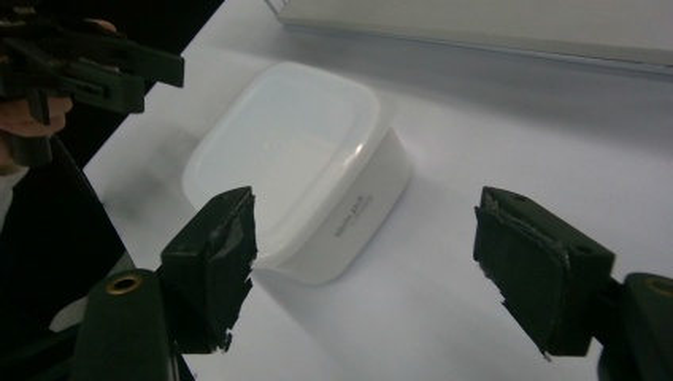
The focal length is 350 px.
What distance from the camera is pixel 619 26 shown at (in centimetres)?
18.0

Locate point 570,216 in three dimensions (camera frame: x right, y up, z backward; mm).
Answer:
(114, -13, -166)

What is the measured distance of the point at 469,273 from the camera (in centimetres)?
17.8

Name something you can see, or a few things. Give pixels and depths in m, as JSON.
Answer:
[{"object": "box", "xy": [297, 162], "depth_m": 0.183}]

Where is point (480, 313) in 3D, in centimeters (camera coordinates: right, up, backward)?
(7.0, -6.0, -16.7)

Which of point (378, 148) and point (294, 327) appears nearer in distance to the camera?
point (378, 148)

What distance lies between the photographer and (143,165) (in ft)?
1.32

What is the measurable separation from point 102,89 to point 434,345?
23.5cm

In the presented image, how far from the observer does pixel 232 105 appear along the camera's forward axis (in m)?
0.24

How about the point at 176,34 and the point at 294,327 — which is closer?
the point at 294,327

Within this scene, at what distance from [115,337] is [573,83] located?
23.6cm

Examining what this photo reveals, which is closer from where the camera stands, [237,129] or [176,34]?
[237,129]

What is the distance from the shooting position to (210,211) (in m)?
0.08

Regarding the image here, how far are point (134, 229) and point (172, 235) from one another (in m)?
0.07

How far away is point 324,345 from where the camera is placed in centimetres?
19.8

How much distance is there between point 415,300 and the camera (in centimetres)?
18.5

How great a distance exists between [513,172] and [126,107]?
23.2cm

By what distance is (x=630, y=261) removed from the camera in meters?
0.15
